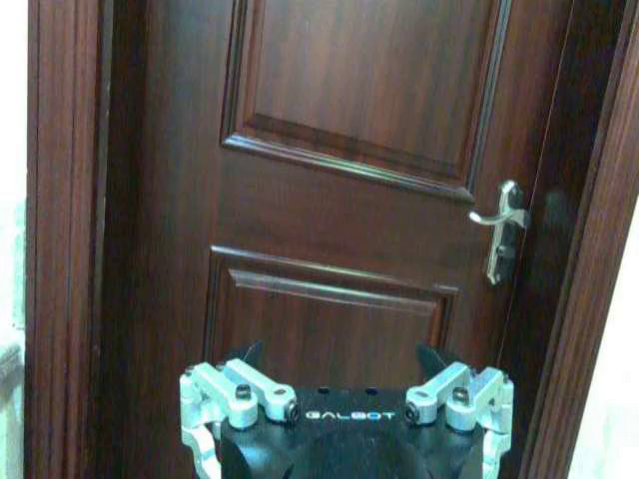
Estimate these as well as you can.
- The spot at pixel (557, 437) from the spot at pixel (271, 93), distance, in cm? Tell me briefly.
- 64 centimeters
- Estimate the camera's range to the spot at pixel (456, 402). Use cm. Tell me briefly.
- 15 centimeters from the camera.
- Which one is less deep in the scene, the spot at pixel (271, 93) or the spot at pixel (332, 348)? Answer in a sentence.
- The nearer one is the spot at pixel (271, 93).
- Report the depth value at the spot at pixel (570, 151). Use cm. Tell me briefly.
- Depth: 54 centimeters.
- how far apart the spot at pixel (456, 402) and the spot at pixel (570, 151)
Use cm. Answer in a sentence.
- That's roughly 55 centimeters.
